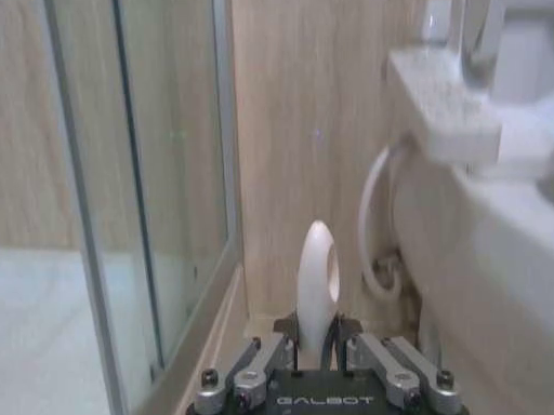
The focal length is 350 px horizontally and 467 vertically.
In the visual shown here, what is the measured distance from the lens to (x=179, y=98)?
2.066 ft

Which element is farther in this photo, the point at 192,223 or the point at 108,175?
the point at 192,223

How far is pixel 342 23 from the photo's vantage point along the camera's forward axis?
2.248 feet

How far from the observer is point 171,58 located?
58.8cm

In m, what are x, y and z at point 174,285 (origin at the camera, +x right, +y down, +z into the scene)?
(-0.164, 0.095, 0.578)

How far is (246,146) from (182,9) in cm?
23.1

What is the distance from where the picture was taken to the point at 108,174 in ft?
1.355

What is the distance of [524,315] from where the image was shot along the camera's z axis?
1.015 feet

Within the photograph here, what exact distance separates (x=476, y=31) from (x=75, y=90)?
0.453 m

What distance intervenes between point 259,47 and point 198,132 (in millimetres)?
180

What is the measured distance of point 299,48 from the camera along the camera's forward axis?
27.77 inches

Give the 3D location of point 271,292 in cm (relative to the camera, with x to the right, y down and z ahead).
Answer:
(-1.2, 14.5, 80.2)

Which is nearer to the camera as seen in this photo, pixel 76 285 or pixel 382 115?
pixel 382 115

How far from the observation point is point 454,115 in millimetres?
299

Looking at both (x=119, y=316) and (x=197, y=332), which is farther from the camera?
(x=197, y=332)

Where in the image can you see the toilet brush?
(317, 276)

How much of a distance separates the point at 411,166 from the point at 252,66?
0.366 meters

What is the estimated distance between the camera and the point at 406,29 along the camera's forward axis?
2.172ft
